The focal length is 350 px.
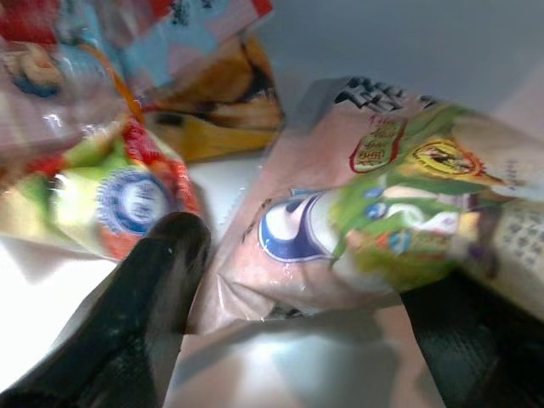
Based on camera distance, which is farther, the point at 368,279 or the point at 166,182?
the point at 166,182

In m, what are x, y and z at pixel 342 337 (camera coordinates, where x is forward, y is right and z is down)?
(0.103, 0.022, 0.041)

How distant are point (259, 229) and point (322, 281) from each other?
21 mm

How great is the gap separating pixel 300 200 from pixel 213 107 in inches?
2.54

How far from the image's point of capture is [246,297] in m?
0.08

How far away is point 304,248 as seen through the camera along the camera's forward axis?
0.07 m

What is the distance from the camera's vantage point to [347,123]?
11.4 centimetres

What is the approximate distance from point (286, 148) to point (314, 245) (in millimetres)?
58

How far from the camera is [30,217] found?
0.10m

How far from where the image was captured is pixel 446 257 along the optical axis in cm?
6.1

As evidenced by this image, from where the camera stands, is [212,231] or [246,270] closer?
[246,270]

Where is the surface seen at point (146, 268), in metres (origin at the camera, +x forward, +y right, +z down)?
(0.068, -0.025, 0.014)

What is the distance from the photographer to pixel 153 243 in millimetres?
75

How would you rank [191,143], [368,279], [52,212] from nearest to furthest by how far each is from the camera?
[368,279] → [52,212] → [191,143]

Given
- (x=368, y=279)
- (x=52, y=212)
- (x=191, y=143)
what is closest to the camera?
(x=368, y=279)

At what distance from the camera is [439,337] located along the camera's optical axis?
7.2 centimetres

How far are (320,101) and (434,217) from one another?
0.08 meters

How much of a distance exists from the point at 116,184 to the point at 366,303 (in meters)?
0.07

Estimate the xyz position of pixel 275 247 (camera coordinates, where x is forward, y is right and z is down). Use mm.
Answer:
(77, 1, 11)

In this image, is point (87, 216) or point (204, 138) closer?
point (87, 216)

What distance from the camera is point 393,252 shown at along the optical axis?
0.06 m

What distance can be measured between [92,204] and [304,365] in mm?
77

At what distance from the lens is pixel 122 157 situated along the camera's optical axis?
10.3 cm
